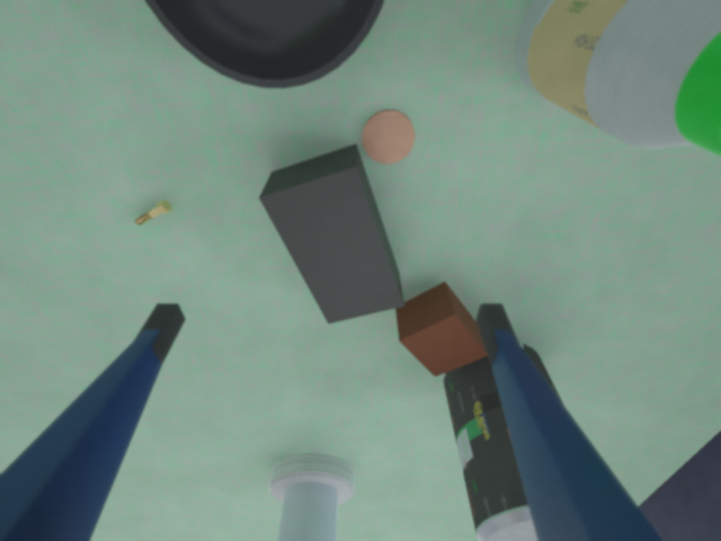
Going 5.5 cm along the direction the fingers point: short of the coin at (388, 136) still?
Yes.
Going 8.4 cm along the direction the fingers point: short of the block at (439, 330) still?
No.
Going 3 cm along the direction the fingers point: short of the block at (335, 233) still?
Yes.
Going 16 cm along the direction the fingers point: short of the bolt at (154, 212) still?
No.
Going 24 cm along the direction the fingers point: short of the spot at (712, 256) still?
No.
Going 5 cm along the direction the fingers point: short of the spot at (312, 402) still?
Yes.
